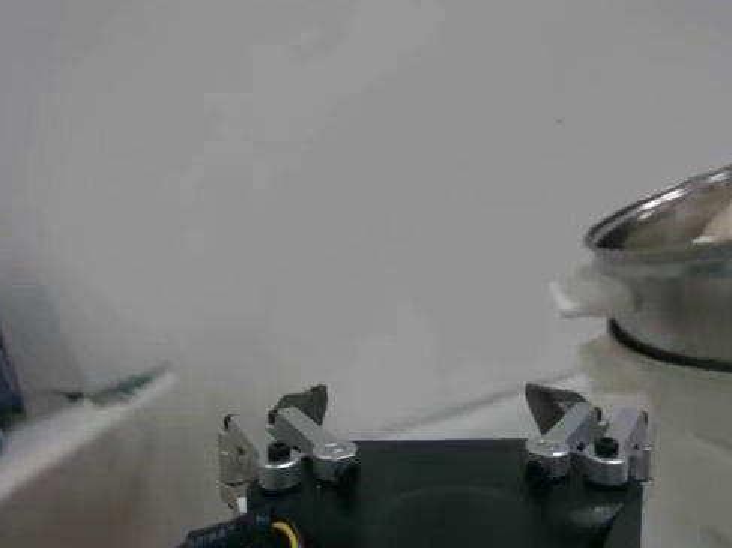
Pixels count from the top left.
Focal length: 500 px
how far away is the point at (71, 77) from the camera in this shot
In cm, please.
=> about 71.3 cm
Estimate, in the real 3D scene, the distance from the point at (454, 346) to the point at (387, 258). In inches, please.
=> about 6.0 in
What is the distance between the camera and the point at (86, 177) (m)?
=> about 0.736 m
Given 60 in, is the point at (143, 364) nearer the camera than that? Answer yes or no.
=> yes
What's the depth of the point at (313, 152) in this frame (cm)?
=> about 66.9 cm
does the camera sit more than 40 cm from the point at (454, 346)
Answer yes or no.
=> yes
